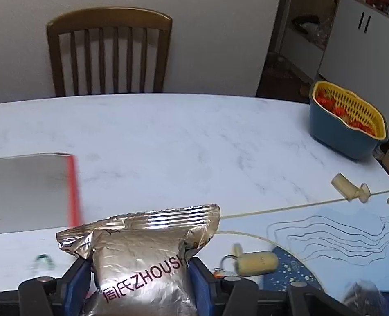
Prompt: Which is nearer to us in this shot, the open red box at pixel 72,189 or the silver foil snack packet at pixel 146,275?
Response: Closer: the silver foil snack packet

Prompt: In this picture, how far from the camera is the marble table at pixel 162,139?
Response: Approximately 48.0 centimetres.

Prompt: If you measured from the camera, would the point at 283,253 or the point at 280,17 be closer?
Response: The point at 283,253 is closest.

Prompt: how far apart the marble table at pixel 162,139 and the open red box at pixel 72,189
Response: Close to 25.5 centimetres.

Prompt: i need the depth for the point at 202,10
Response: Around 115.3 centimetres.

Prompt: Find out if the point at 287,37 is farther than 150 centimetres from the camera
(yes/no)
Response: Yes.

